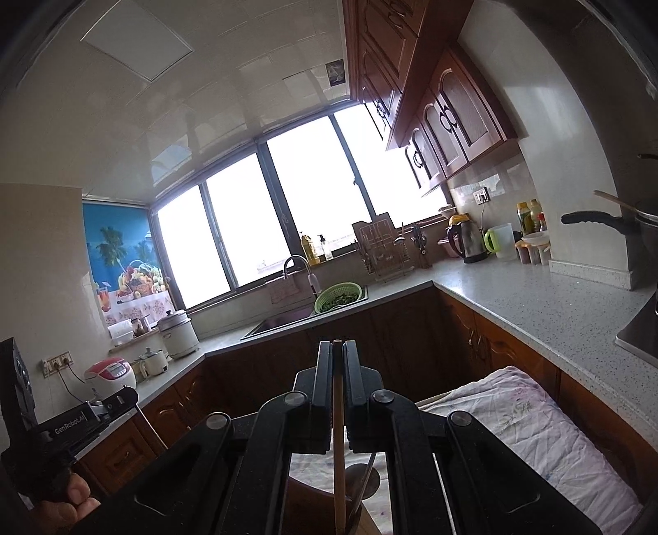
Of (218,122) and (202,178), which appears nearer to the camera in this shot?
(218,122)

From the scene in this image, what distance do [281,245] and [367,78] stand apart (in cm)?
145.2

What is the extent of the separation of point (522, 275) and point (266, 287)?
1.68m

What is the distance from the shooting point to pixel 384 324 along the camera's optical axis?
1.26 m

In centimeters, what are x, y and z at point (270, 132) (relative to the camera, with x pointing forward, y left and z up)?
(187.7, 55.8, 130.5)

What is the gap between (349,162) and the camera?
6.214 feet

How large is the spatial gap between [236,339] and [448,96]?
1.75 metres

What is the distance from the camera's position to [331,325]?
4.263ft

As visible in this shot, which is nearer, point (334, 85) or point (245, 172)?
point (334, 85)

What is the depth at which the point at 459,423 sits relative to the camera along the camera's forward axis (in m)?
0.06

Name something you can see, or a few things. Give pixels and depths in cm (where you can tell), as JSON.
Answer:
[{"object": "metal spoon", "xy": [364, 480], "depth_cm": 16.3}, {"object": "wooden chopstick", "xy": [338, 428]}, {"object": "holder", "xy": [304, 506]}]

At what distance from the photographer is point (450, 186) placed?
1739 mm

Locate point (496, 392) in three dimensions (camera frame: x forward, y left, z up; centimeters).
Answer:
(37.4, -30.4, -20.7)

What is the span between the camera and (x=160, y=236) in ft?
6.90

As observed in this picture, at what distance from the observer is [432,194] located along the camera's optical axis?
183.4cm

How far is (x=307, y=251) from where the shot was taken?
1.83 m

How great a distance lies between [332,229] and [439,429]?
6.474 feet
